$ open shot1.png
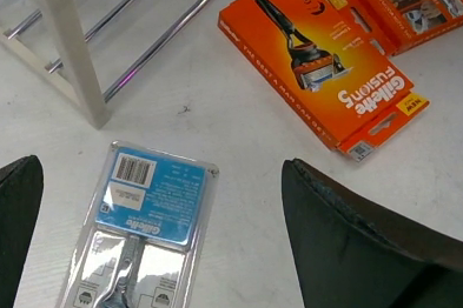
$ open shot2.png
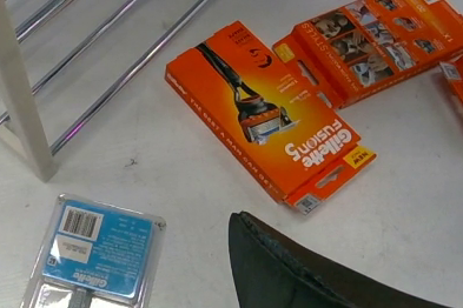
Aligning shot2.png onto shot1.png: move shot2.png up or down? up
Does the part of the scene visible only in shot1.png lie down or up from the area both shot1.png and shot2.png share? down
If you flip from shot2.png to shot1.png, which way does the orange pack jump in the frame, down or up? up
